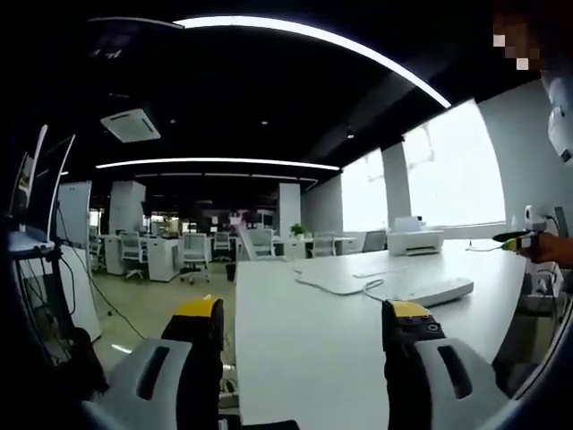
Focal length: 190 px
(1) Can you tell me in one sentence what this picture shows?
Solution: A wide-angle view from a robot or gripper shows two grey and black jaws with yellow tips in front of a white table in an office.
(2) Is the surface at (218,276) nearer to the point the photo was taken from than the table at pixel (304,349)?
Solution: no
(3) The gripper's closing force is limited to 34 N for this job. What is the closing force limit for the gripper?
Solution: 34 N
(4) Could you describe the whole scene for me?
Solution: Two gripper jaws with yellow tips reach toward a white table that holds a power strip, a cable and a white printer-like machine. Behind it is an open office with desks and white chairs under a dark ceiling with long strip lights. Bright windows line the wall on the right.
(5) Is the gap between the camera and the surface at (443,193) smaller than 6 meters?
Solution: yes
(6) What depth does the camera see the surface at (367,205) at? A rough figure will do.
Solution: approximately 4.2 meters
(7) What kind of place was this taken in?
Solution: An open-plan office
